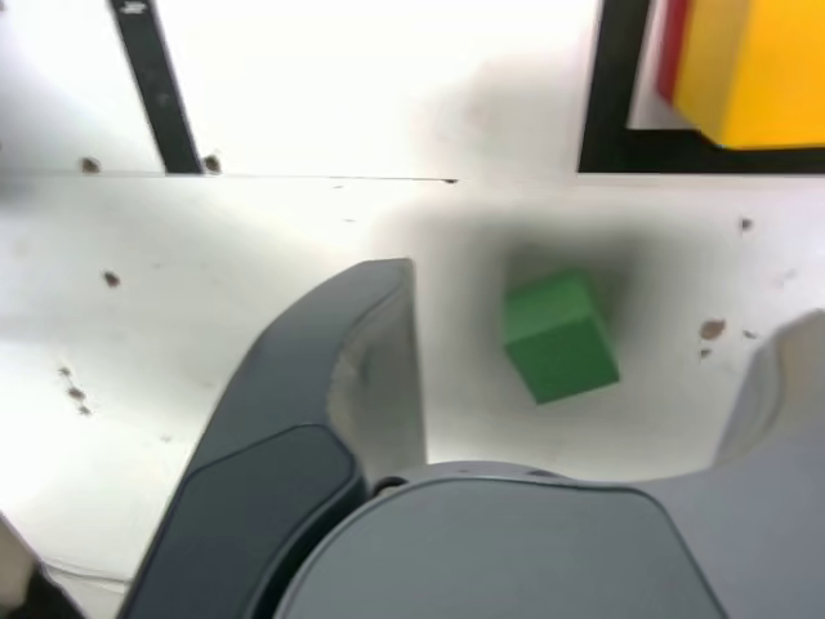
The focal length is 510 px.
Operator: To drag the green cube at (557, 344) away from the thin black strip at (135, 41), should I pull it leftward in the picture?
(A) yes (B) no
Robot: B
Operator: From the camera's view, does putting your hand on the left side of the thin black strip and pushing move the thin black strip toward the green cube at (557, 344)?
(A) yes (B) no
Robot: A
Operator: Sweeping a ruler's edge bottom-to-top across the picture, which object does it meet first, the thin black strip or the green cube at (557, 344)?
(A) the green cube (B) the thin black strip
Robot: A
